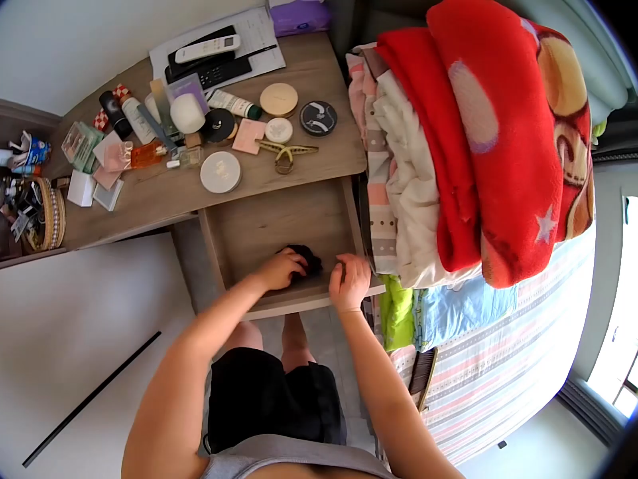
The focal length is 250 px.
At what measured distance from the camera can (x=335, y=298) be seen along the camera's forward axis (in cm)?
46.0

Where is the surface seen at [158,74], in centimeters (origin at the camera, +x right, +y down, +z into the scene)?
(-35.9, -39.0, 38.2)

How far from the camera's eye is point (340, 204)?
60.5 cm

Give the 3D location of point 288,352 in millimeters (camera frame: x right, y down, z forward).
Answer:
(-103, 408, 819)

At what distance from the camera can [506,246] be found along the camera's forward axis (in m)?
0.265

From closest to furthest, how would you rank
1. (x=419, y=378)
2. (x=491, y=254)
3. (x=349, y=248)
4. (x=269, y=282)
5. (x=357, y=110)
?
(x=491, y=254)
(x=357, y=110)
(x=269, y=282)
(x=349, y=248)
(x=419, y=378)

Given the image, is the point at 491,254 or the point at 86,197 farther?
the point at 86,197

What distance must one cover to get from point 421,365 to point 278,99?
943 millimetres

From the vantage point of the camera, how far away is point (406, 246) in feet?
1.361

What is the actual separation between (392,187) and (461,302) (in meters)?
0.474

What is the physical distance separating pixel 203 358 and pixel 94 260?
0.583 m

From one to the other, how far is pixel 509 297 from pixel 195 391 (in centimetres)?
97.8

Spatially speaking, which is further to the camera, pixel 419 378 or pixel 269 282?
pixel 419 378

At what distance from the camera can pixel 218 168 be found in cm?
40.5

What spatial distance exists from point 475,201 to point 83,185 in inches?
31.38

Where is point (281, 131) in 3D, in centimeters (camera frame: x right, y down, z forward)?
(-6.5, -19.9, 41.6)

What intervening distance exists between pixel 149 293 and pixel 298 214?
2.392ft

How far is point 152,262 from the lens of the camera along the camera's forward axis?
0.862m

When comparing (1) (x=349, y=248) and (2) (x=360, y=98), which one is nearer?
(2) (x=360, y=98)

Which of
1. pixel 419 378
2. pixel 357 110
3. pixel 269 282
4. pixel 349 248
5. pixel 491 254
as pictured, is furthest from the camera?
pixel 419 378

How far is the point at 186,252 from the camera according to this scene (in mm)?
1182

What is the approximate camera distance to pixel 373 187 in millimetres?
479

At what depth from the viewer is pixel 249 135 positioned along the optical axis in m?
0.418
